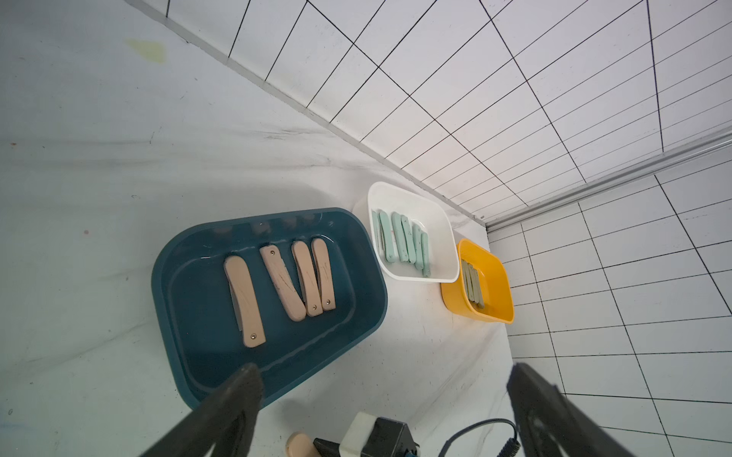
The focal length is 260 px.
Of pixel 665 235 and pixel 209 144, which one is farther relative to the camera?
pixel 665 235

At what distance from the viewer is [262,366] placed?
0.948 ft

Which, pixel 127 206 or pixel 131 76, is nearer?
pixel 127 206

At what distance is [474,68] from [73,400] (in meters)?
0.607

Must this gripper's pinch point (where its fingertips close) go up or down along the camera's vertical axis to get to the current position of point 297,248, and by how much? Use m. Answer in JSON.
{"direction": "up", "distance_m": 0.026}

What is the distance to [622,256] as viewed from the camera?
0.674 meters

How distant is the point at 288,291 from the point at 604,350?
790 mm

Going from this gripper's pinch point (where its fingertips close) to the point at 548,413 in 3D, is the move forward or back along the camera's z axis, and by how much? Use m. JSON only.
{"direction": "back", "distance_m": 0.025}

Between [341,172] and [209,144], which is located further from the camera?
[341,172]

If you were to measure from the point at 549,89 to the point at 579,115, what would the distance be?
0.116 m

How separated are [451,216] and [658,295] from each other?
0.504 m

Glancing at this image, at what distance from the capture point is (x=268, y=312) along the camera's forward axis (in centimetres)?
31.3

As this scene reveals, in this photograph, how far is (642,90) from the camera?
49.5 centimetres

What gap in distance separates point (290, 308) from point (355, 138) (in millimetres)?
379

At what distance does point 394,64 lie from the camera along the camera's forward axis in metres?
0.433

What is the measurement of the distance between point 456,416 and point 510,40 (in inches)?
24.61

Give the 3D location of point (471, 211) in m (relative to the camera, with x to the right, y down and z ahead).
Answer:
(0.310, -0.058, 0.864)

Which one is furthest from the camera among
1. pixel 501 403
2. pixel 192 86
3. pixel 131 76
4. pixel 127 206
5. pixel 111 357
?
pixel 501 403

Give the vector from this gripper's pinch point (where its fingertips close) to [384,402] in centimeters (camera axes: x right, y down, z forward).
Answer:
(0.9, 19.5, 29.4)

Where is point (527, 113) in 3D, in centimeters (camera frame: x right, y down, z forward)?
(30.6, -22.5, 53.2)

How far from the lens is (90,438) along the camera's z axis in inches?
7.74

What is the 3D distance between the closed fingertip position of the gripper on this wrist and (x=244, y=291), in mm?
248

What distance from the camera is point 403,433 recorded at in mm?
193

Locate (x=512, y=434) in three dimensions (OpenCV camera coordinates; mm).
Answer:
(315, 456, 611)

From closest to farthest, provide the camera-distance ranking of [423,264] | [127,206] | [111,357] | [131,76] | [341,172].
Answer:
1. [111,357]
2. [127,206]
3. [131,76]
4. [341,172]
5. [423,264]

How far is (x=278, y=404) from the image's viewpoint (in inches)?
11.49

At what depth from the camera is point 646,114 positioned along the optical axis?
0.543m
